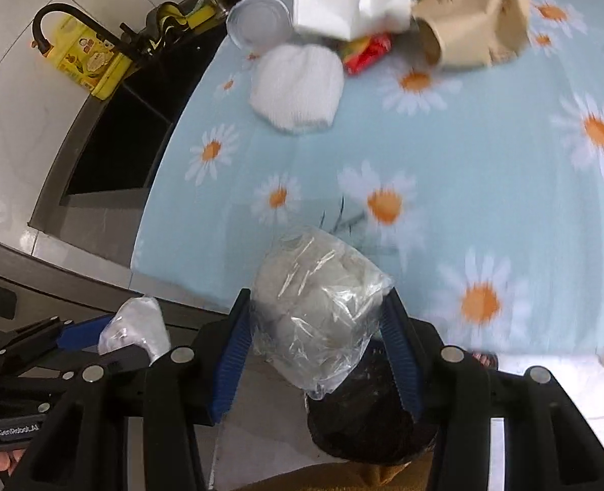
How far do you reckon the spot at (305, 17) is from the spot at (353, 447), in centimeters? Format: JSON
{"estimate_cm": 58.0}

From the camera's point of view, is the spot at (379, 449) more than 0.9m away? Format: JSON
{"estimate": false}

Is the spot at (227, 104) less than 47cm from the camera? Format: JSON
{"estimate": true}

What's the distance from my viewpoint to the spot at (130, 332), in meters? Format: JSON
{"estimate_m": 0.157}

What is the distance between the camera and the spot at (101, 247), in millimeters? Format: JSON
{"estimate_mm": 333}

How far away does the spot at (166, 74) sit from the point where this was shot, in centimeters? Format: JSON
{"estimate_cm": 52.4}

